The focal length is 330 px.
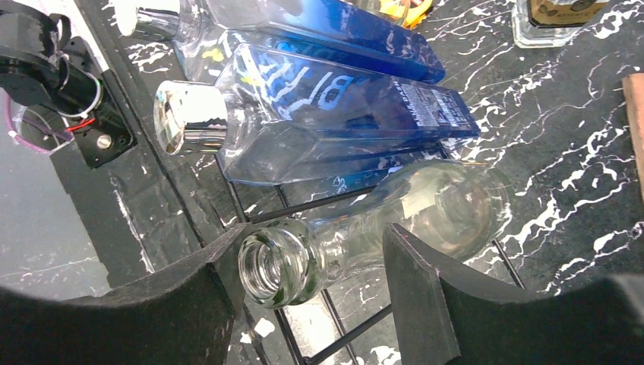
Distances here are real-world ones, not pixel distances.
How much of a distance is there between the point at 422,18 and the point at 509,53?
115mm

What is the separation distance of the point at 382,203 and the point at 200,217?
0.28 m

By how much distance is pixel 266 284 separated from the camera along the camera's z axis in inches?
5.70

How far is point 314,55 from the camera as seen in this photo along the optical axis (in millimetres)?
219

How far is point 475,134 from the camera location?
0.34 m

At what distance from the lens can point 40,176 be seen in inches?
17.15

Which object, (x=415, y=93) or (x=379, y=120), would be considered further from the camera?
(x=415, y=93)

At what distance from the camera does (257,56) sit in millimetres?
166

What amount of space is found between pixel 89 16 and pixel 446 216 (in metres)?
0.57

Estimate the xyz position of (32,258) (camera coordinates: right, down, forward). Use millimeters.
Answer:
(-367, 92, 411)

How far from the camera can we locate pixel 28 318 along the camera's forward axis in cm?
3.8

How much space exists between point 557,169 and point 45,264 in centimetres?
62.4

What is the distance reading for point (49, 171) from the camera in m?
0.44

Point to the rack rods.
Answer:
(368,325)

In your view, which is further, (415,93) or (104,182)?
(104,182)

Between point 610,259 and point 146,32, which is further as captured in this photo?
point 610,259

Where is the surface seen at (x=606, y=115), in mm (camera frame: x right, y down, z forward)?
(326, -81, 374)

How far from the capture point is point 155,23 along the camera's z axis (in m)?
0.17
